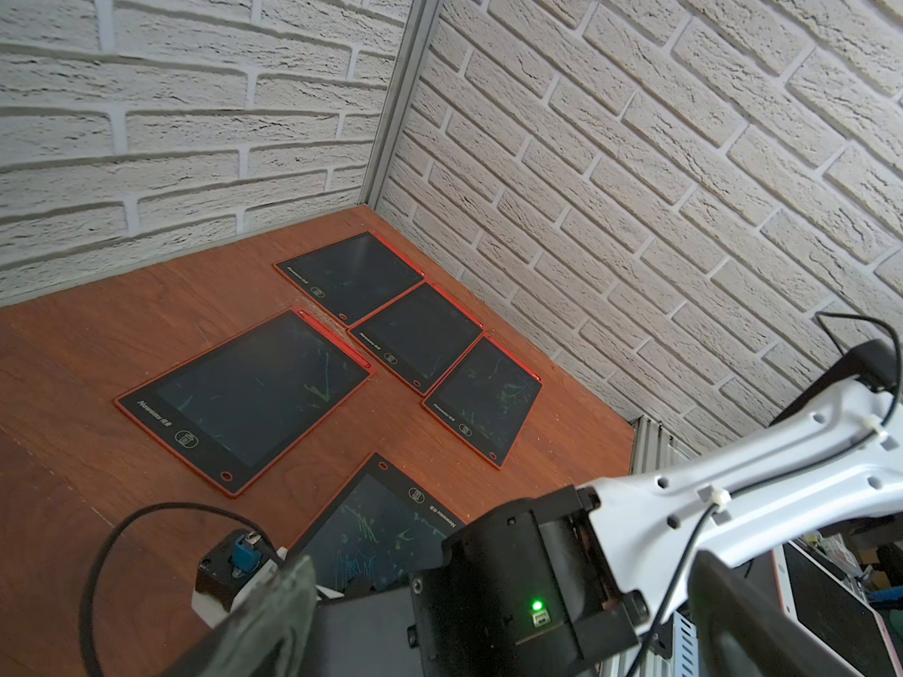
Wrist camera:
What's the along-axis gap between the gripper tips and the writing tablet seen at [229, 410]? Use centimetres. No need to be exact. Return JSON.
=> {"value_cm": 27}
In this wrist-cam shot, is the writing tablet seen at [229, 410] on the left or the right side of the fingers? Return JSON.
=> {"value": "left"}
